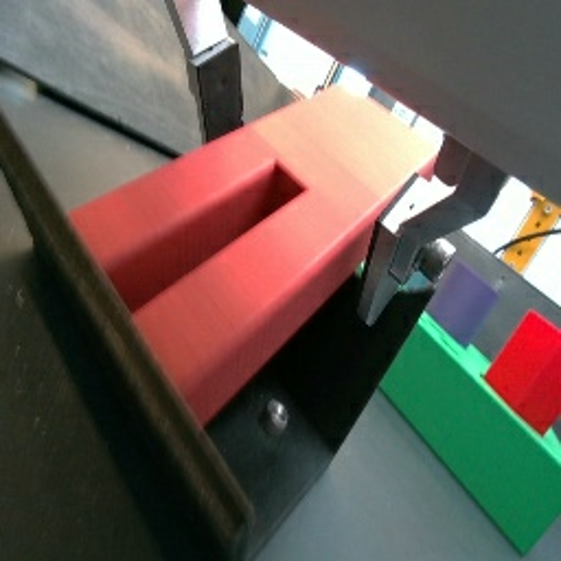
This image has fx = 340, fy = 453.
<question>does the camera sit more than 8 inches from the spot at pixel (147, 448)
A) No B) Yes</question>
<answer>A</answer>
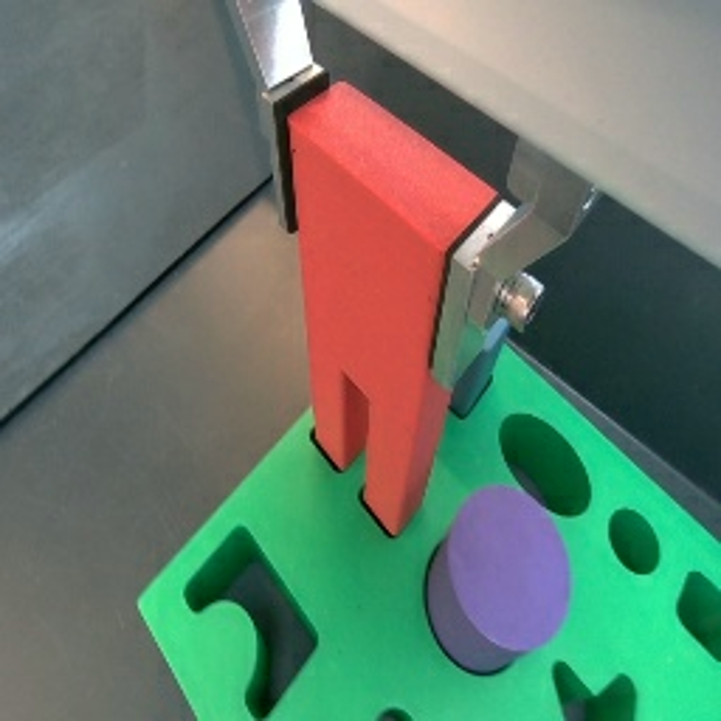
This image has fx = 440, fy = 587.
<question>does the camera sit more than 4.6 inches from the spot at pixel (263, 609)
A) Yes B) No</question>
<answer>A</answer>
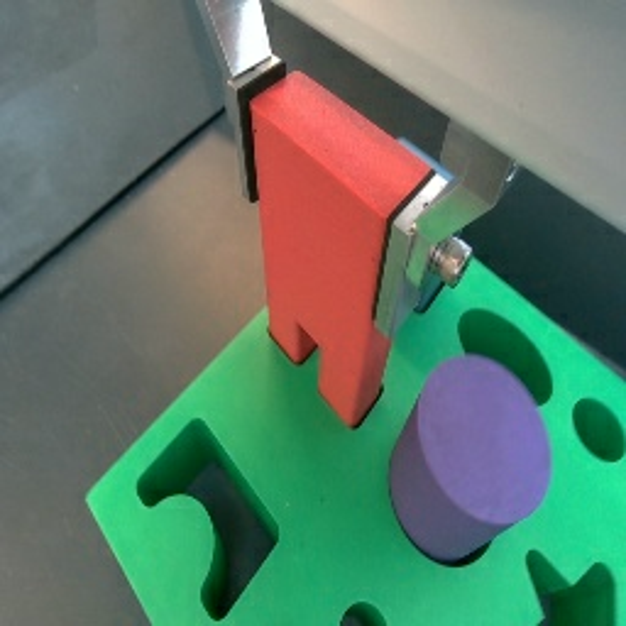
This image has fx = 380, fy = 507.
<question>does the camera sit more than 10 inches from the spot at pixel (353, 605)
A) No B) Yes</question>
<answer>A</answer>
